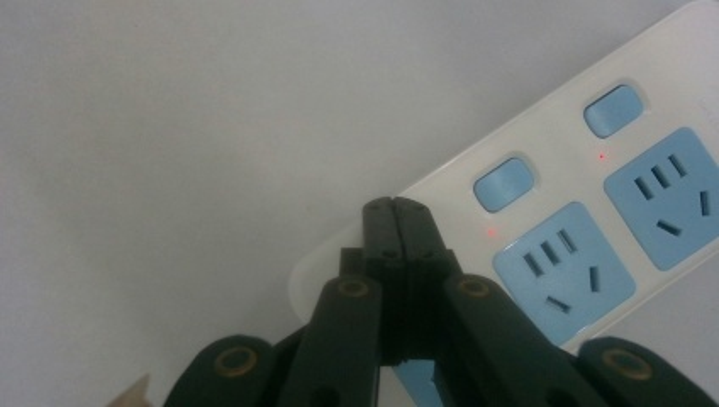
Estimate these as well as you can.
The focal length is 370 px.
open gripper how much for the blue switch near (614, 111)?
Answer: 1.1cm, roughly.
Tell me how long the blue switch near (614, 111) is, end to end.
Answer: It comes to about 1.8cm.
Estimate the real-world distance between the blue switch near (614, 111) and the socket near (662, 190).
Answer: Around 2.9cm, point to point.
